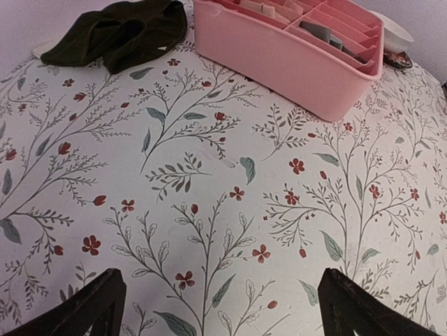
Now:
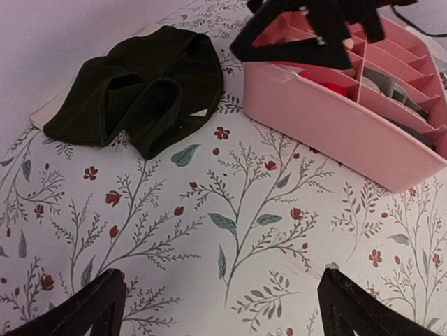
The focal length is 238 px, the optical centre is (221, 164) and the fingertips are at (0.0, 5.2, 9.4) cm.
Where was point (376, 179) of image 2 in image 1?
[305, 105]
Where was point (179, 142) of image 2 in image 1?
[139, 65]
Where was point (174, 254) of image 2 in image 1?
[112, 132]
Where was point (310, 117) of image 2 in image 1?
[240, 44]
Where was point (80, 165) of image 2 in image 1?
[62, 78]
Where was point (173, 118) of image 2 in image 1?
[135, 43]
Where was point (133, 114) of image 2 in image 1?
[108, 43]
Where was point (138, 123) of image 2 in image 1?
[111, 50]
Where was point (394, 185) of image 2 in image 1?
[323, 112]
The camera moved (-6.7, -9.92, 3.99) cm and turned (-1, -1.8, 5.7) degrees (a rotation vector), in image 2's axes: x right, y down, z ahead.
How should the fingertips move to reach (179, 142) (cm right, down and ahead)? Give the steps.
Same point in image 1: (139, 65)
Lens distortion: too large to triangulate
Estimated depth: about 23.9 cm
Right of the camera = (x - centre x) * depth / focal length = (179 - 221) * 23.9 / 238 = -4.2 cm
Down from the camera = (y - centre y) * depth / focal length = (142 - 164) * 23.9 / 238 = -2.2 cm
Offset = (right, down, depth) - fingertips = (-4.2, -2.2, 23.9) - (0.0, 5.2, 9.4) = (-4.2, -7.4, 14.5) cm
Would the fingertips close on that exact spot? no
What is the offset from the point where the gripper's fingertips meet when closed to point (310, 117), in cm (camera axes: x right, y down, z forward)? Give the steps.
Same point in image 1: (240, 44)
Lens distortion: too large to triangulate
Estimated depth: about 20.3 cm
Right of the camera: about 8.1 cm
Down from the camera: about -4.3 cm
Offset = (right, down, depth) - fingertips = (8.1, -4.3, 20.3) - (0.0, 5.2, 9.4) = (8.1, -9.5, 10.9) cm
Would the fingertips close on that exact spot? no
